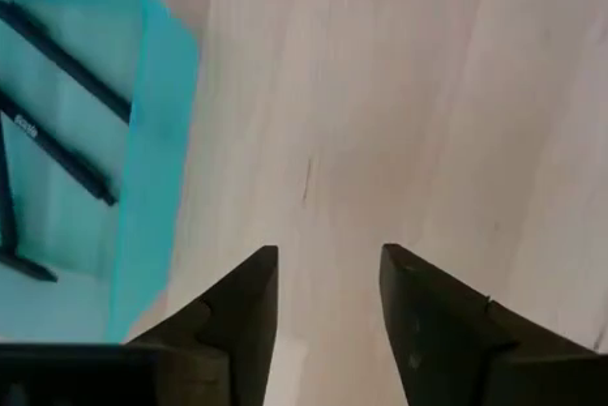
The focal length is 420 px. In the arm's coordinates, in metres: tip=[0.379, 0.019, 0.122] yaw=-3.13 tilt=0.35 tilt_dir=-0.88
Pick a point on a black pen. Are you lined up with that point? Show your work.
Black pen: pixel (12, 13)
Going straight down, the gripper lands at: (359, 211)
Error right in the image ≈ -0.210 m
Error up in the image ≈ 0.117 m
Image right, in the arm's axes = (cos(yaw), sin(yaw)) = (cos(-3.13), sin(-3.13)) = (-1.000, -0.012)
Image up, in the arm's axes = (-sin(yaw), cos(yaw)) = (0.012, -1.000)
Move = error right * image right + error up * image up = -0.210 * (-1.000, -0.012) + 0.117 * (0.012, -1.000) = (0.211, -0.114) m
New position = tip + move = (0.379, 0.019) + (0.211, -0.114) = (0.590, -0.095) m
Length of the move = sqrt(0.211^2 + (-0.114)^2) = 0.240 m
Lined up (within 0.02 m)? 0.240 >= 0.02, so no
